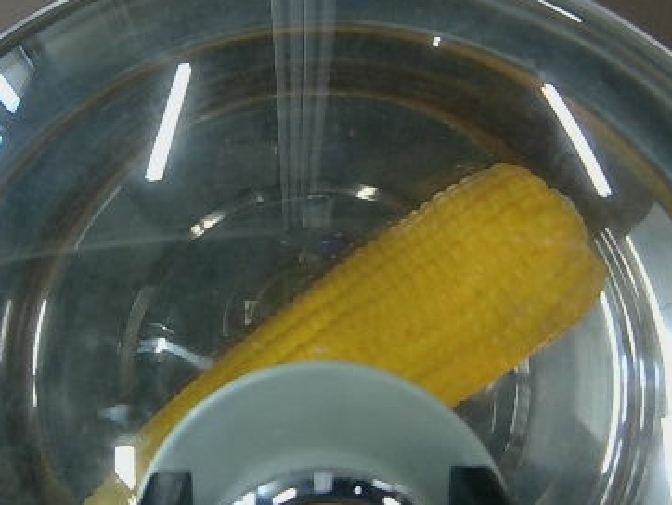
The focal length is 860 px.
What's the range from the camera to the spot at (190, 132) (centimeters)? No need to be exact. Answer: Maybe 25 centimeters.
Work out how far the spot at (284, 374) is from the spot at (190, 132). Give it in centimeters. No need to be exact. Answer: Around 12 centimeters, point to point.
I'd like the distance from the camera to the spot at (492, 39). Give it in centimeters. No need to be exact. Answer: I'd say 20 centimeters.
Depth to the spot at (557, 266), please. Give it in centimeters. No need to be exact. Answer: Looks like 23 centimeters.
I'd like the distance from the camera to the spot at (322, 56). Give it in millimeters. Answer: Depth: 232 millimeters.
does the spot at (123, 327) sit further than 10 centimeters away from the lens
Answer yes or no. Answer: Yes
